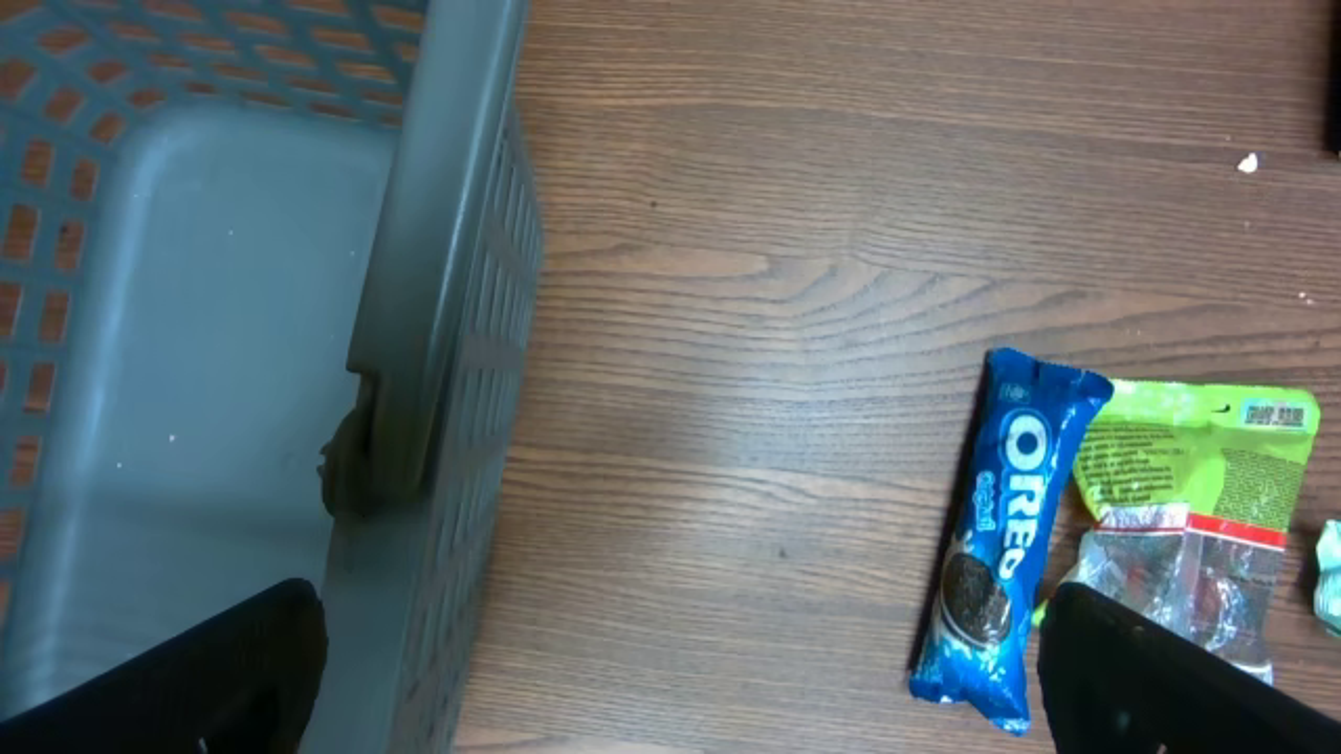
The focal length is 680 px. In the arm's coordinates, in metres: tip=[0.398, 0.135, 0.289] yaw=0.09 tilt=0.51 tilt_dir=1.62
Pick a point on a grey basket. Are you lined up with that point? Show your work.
Grey basket: at (231, 304)
Going straight down, the gripper lands at: (661, 464)
Offset right in the image ≈ -0.243 m
Offset up in the image ≈ 0.088 m
Image right, in the arm's axes = (cos(yaw), sin(yaw)) = (cos(0.09), sin(0.09)) = (0.996, 0.090)
Image up, in the arm's axes = (-sin(yaw), cos(yaw)) = (-0.090, 0.996)
Move = offset right × image right + offset up × image up = -0.243 × (0.996, 0.090) + 0.088 × (-0.090, 0.996) = (-0.250, 0.066) m
New position = tip + move = (0.398, 0.135) + (-0.250, 0.066) = (0.148, 0.201) m
Distance to move = √((-0.250)² + 0.066²) = 0.259 m
Lined up (within 0.02 m)? 0.259 ≥ 0.02, so no
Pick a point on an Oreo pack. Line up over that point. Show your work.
Oreo pack: at (1044, 396)
Going straight down, the gripper lands at: (661, 464)
Offset right in the image ≈ 0.205 m
Offset up in the image ≈ 0.039 m
Image right, in the arm's axes = (cos(yaw), sin(yaw)) = (cos(0.09), sin(0.09)) = (0.996, 0.090)
Image up, in the arm's axes = (-sin(yaw), cos(yaw)) = (-0.090, 0.996)
Move = offset right × image right + offset up × image up = 0.205 × (0.996, 0.090) + 0.039 × (-0.090, 0.996) = (0.201, 0.057) m
New position = tip + move = (0.398, 0.135) + (0.201, 0.057) = (0.599, 0.192) m
Distance to move = √(0.201² + 0.057²) = 0.209 m
Lined up before moving (within 0.02 m)? 0.209 ≥ 0.02, so no
